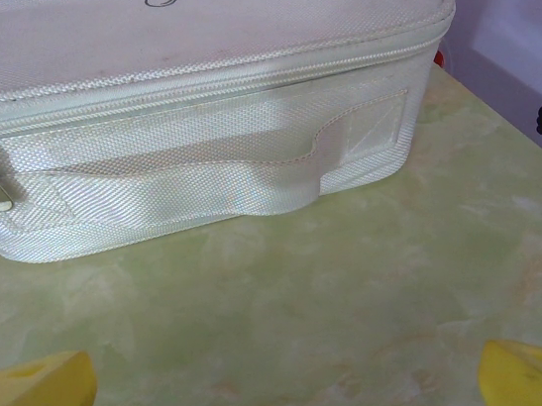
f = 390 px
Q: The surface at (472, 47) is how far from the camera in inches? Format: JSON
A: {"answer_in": 14.1}
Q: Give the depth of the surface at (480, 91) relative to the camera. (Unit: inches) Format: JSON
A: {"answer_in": 14.1}
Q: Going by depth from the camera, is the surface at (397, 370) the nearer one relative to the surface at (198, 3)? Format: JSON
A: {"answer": true}
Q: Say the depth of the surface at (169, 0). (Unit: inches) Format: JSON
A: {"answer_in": 8.0}
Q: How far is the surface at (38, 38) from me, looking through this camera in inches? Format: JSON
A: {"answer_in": 6.8}
